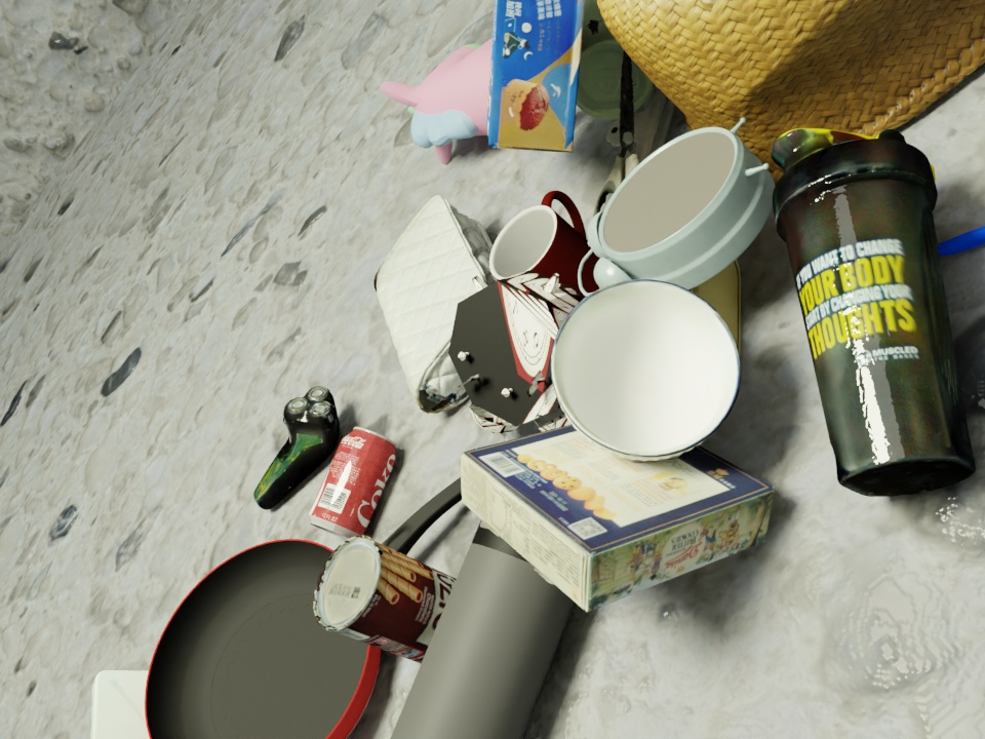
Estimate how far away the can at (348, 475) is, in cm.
86.9
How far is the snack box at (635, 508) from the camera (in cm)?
60.0
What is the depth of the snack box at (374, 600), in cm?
69.0
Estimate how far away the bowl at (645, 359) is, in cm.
61.2
